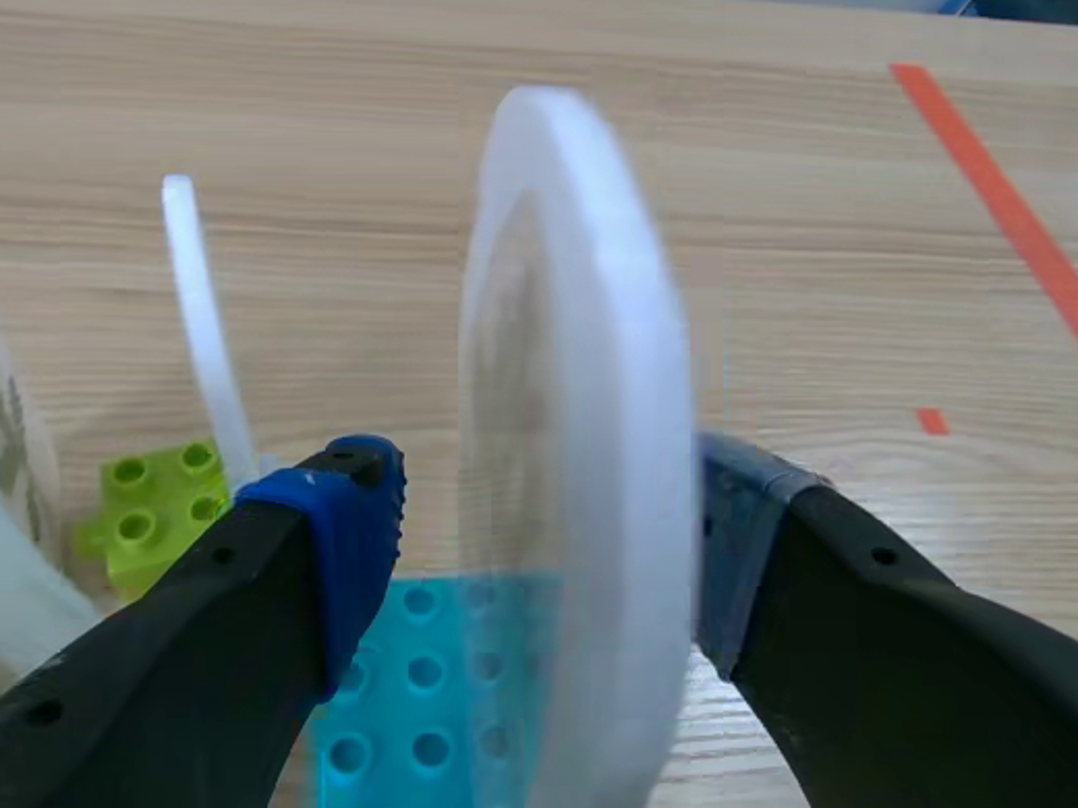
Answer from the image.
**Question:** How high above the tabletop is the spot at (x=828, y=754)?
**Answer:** It's 83 millimetres up.

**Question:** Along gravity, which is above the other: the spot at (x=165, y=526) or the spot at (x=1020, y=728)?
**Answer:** The spot at (x=1020, y=728) is higher.

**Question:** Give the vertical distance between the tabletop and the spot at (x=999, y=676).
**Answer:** Its height is 116 millimetres.

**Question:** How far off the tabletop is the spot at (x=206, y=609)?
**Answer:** Its height is 98 millimetres.

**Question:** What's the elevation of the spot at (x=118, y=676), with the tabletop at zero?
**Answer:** It's 106 millimetres up.

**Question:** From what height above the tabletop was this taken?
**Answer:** It's 185 millimetres up.

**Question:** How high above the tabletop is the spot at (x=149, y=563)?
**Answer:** It's 29 millimetres up.

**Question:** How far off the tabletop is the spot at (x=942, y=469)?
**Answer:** It's 0 millimetres up.

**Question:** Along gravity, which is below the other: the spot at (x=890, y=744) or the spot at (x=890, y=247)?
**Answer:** The spot at (x=890, y=247) is lower.

